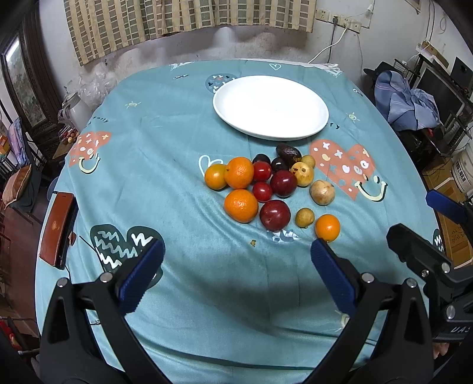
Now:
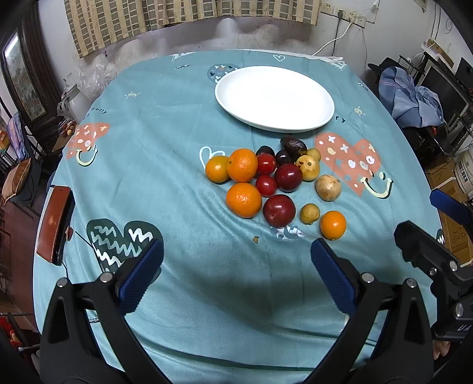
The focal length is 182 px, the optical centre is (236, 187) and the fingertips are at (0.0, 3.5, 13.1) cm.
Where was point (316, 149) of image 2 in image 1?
[310, 156]
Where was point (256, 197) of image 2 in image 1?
[253, 203]
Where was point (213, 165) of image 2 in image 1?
[211, 173]
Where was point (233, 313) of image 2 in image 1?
[232, 314]
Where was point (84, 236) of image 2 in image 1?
[88, 241]
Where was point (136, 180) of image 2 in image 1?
[137, 187]
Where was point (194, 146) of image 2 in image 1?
[193, 154]
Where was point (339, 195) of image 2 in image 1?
[333, 199]
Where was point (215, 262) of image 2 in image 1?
[214, 265]
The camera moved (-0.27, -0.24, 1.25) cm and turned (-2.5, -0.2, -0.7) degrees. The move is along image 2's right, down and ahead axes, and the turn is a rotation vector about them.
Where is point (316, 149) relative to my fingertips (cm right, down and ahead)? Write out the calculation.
Match in image 1: (310, 156)
Lens distortion: small
Corrected for the turn = (310, 156) rotated by (2.5, 0.2, 0.7) degrees = (312, 149)
Parallax in x = 312 − 316 = -4 px, too small to triangulate
Depth by eye ≈ 27.3 cm
Right of the camera ≈ 13.1 cm
Down from the camera ≈ -6.2 cm
Offset = (right, down, depth) − fingertips = (13.1, -6.2, 27.3) − (0.0, 3.5, 13.1) = (13.1, -9.7, 14.2) cm
Between the fingers? no
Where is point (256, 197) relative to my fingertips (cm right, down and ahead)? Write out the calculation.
Match in image 1: (253, 203)
Lens distortion: small
Corrected for the turn = (253, 203) rotated by (2.5, 0.2, 0.7) degrees = (253, 195)
Parallax in x = 253 − 256 = -3 px, too small to triangulate
Depth by eye ≈ 22.0 cm
Right of the camera = (x − centre x) × depth ÷ focal length = (256 − 236) × 22.0 ÷ 182 = 2.4 cm
Down from the camera = (y − centre y) × depth ÷ focal length = (197 − 187) × 22.0 ÷ 182 = 1.2 cm
Offset = (right, down, depth) − fingertips = (2.4, 1.2, 22.0) − (0.0, 3.5, 13.1) = (2.4, -2.3, 8.9) cm
Between the fingers? no
